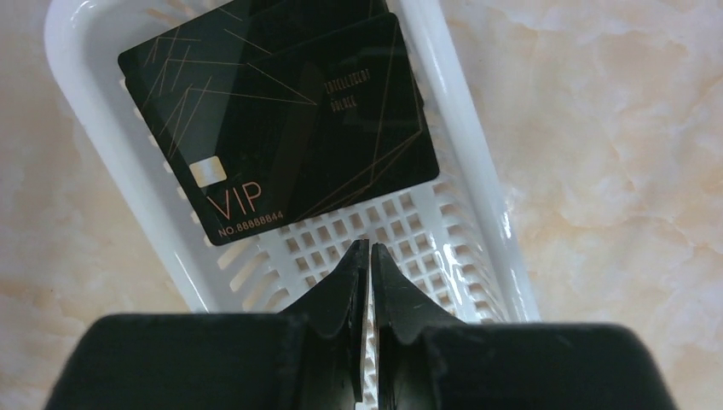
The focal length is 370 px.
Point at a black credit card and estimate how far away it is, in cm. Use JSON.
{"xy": [290, 131], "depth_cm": 12.6}
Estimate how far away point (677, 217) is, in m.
0.156
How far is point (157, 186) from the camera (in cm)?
11.6
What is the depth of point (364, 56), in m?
0.125
